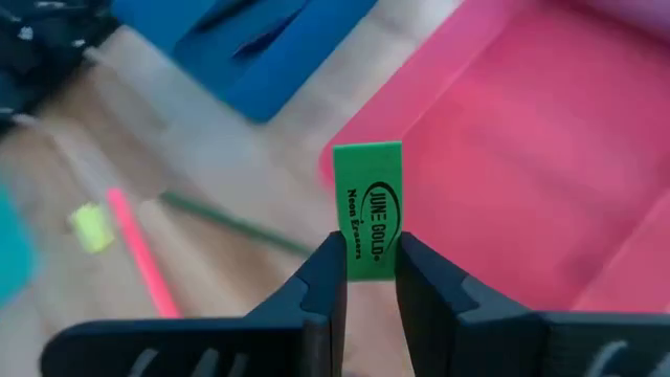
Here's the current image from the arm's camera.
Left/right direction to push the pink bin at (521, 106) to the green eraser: left.
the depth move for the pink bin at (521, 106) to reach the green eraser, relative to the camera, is closer
